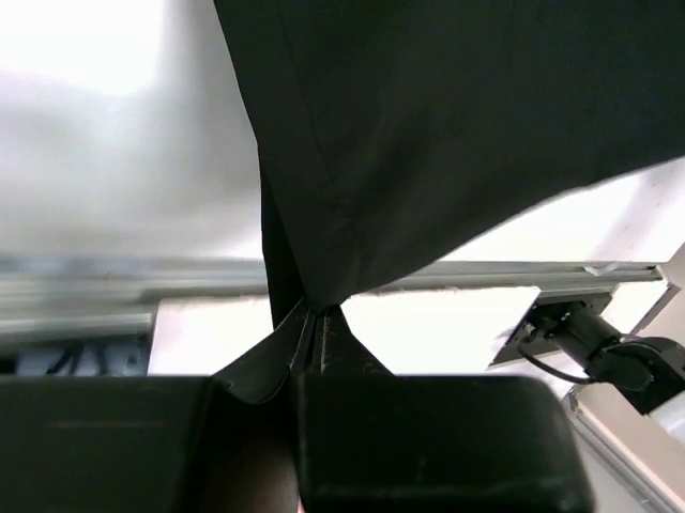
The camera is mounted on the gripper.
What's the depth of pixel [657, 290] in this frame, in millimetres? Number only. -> 683
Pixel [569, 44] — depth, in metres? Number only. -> 0.254
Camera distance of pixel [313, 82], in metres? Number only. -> 0.206
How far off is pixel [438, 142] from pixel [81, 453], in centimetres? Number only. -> 25.5
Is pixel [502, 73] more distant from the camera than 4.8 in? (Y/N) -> Y
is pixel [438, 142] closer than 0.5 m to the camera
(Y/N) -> Y
